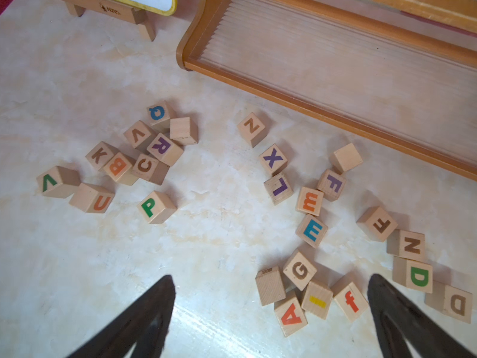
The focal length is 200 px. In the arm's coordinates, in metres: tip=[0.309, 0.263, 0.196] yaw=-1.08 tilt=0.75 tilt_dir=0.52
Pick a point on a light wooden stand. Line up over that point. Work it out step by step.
Light wooden stand: pixel (125, 12)
Going straight down, the gripper lands at: (273, 255)
Offset right in the image ≈ -0.233 m
Offset up in the image ≈ 0.336 m
Image right, in the arm's axes = (cos(yaw), sin(yaw)) = (cos(-1.08), sin(-1.08)) = (0.471, -0.882)
Image up, in the arm's axes = (-sin(yaw), cos(yaw)) = (0.882, 0.471)
Move = offset right × image right + offset up × image up = -0.233 × (0.471, -0.882) + 0.336 × (0.882, 0.471) = (0.187, 0.364) m
Target = tip + move = (0.309, 0.263) + (0.187, 0.364) = (0.496, 0.627) m
Length of the move = √(0.187² + 0.364²) = 0.409 m
Lined up before moving (within 0.02 m)? 0.409 ≥ 0.02, so no
